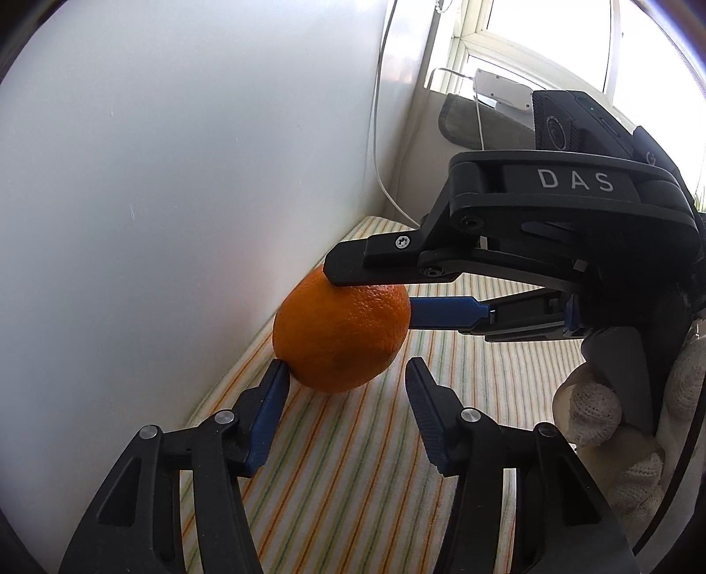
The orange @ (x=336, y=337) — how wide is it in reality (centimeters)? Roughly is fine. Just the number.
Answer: 6
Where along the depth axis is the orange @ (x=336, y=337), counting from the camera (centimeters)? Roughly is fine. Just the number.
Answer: 10
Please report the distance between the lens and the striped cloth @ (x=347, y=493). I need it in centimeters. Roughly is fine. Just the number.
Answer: 10
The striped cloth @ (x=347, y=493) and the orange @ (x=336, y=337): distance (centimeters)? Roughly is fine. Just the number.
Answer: 7
